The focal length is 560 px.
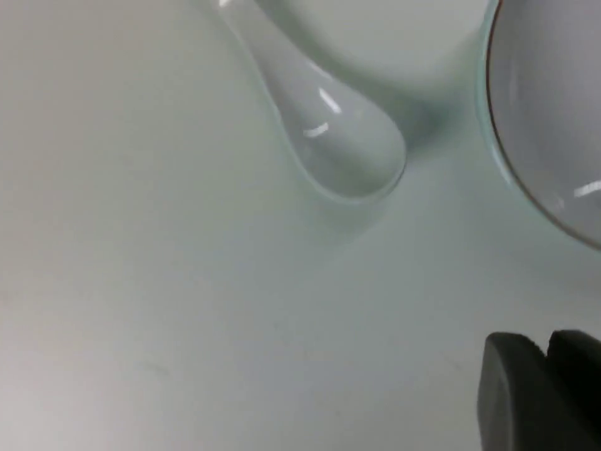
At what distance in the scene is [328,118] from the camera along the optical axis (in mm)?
244

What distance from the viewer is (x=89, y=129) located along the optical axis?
0.246 metres

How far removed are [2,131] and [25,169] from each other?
0.061ft

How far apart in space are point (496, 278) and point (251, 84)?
13.5 cm

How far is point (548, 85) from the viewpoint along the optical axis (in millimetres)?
242

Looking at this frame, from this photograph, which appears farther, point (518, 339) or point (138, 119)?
point (138, 119)

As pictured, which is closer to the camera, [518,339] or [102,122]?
[518,339]

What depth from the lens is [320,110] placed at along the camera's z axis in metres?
0.244

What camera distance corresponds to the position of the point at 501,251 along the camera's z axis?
24.3 cm

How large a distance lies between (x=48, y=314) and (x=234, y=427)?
9.5cm

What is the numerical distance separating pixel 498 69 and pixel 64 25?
186mm

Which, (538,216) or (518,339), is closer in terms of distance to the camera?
(518,339)

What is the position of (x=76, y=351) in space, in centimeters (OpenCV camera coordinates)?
(-9.8, 5.5, 25.0)

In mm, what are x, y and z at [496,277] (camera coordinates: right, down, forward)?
(85, 23, 243)

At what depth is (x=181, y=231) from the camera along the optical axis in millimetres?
247

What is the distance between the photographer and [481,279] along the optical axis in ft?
0.799

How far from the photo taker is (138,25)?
0.245m

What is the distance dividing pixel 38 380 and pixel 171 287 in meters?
0.072

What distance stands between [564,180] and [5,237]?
243 millimetres

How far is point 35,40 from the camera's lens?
24.6 centimetres

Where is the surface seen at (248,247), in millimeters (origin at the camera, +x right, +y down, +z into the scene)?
(-22, 10, 246)
